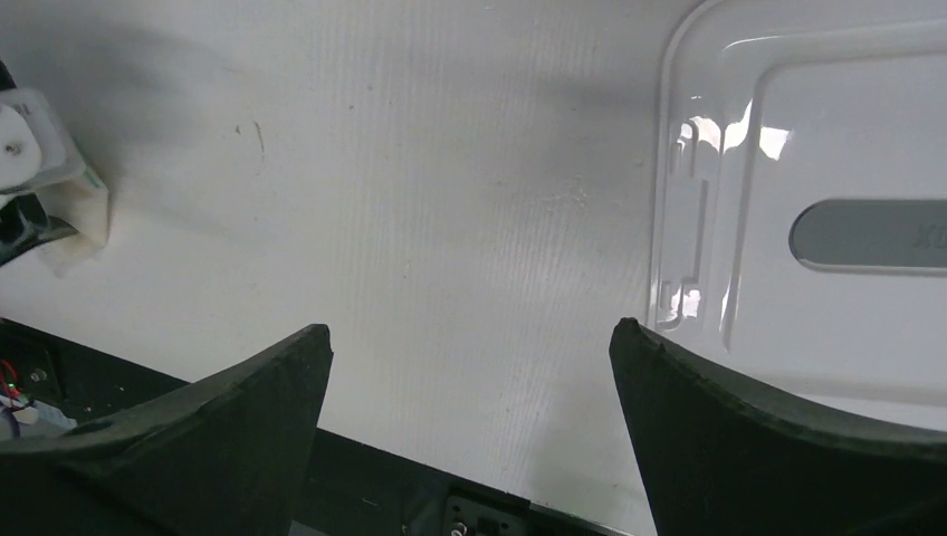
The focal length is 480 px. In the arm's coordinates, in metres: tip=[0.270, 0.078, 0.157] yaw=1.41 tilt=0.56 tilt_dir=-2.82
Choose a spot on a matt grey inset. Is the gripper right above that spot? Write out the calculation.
Matt grey inset: pixel (850, 231)
Where the gripper would land: (537, 210)
Error right in the image ≈ 0.149 m
Error up in the image ≈ 0.004 m
Image right, in the arm's axes = (cos(yaw), sin(yaw)) = (cos(1.41), sin(1.41)) = (0.160, 0.987)
Image up, in the arm's axes = (-sin(yaw), cos(yaw)) = (-0.987, 0.160)
Move = error right * image right + error up * image up = 0.149 * (0.160, 0.987) + 0.004 * (-0.987, 0.160) = (0.020, 0.148) m
Goal = tip + move = (0.270, 0.078) + (0.020, 0.148) = (0.290, 0.226) m
Distance to move = sqrt(0.020^2 + 0.148^2) = 0.149 m
Lined up (within 0.02 m)? 0.149 >= 0.02, so no
